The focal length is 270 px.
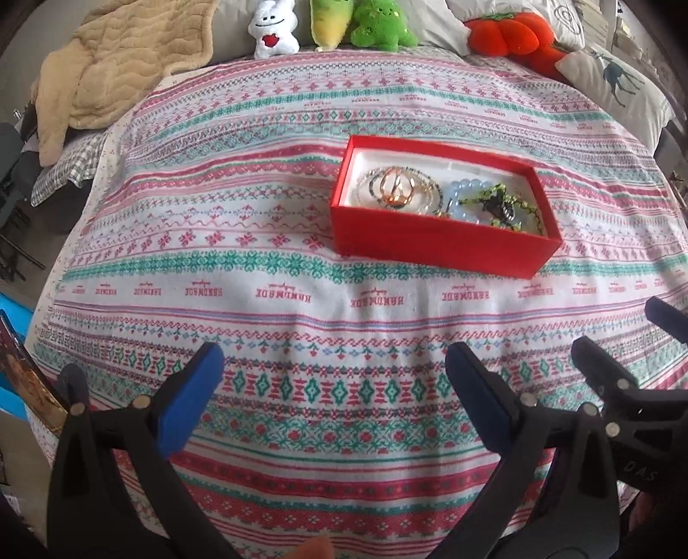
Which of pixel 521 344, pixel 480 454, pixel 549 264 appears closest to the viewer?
pixel 480 454

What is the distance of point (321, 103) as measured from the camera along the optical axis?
33.3cm

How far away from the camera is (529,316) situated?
6.61 inches

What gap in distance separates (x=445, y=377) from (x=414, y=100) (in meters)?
0.36

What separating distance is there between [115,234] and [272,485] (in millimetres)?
313

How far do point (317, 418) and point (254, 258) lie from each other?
0.12 metres

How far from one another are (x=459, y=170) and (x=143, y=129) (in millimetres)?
572

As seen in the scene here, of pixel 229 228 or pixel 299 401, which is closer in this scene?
pixel 299 401

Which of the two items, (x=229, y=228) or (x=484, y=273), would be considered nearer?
(x=484, y=273)

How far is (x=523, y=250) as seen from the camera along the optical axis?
0.16m

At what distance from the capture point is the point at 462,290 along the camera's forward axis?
7.34 inches

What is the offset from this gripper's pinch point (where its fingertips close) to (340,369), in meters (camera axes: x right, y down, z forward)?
(0.005, 0.029, 0.034)

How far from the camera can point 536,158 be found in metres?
0.25

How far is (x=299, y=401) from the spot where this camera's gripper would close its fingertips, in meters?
0.06

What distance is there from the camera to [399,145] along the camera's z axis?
20.9 cm

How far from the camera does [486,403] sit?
0.07 metres

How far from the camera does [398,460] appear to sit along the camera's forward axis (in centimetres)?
12.9

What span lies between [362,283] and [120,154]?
617 millimetres

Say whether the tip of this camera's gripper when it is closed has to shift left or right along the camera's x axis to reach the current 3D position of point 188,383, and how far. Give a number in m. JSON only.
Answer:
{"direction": "left", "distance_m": 0.050}

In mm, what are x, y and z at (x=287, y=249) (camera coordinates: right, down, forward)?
(-36, -17, 203)

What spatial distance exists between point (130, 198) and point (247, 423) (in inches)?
12.09

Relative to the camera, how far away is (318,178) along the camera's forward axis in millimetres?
255

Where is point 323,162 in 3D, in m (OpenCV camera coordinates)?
(-0.010, -0.114, 0.260)

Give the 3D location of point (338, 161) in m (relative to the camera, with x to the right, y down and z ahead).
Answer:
(0.006, -0.117, 0.264)

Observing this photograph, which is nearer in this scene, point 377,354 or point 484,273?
point 377,354

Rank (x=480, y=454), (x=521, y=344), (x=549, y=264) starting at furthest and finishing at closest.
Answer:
(x=549, y=264)
(x=521, y=344)
(x=480, y=454)

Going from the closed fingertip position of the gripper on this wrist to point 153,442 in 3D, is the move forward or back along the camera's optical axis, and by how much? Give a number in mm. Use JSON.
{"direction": "back", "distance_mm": 84}
